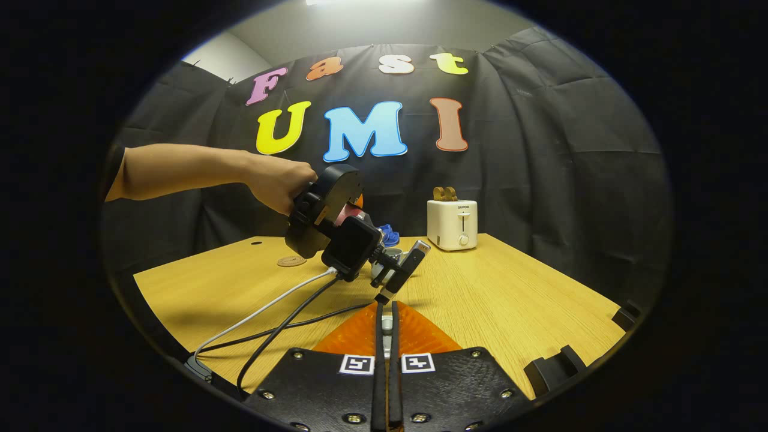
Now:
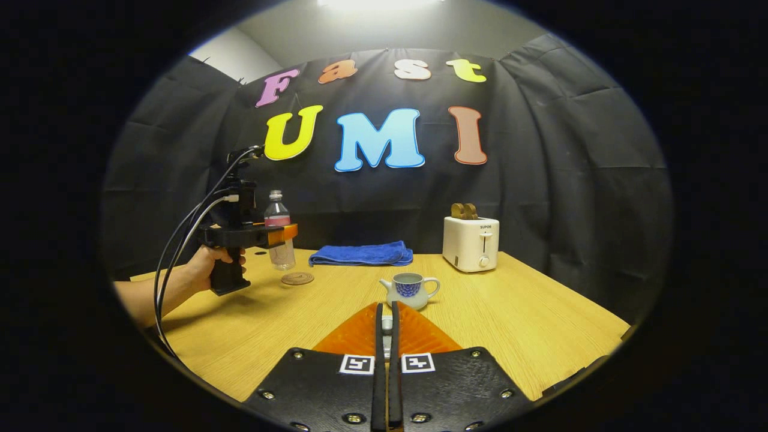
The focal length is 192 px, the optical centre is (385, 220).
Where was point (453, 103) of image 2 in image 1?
[435, 95]
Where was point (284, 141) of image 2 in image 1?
[275, 136]
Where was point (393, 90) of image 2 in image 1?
[377, 84]
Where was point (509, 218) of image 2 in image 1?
[490, 201]
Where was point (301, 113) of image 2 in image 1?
[290, 109]
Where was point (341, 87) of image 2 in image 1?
[328, 83]
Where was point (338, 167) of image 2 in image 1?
[326, 158]
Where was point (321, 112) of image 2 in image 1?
[309, 107]
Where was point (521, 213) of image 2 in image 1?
[502, 196]
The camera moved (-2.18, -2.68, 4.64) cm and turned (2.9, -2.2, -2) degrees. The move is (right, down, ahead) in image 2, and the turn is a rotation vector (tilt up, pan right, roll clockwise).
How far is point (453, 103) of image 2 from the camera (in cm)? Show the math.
Match in image 1: (435, 95)
Lens distortion: too large to triangulate
Depth ≈ 66.9 cm
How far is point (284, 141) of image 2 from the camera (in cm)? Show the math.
Match in image 1: (275, 136)
Lens distortion: too large to triangulate
Depth ≈ 72.2 cm
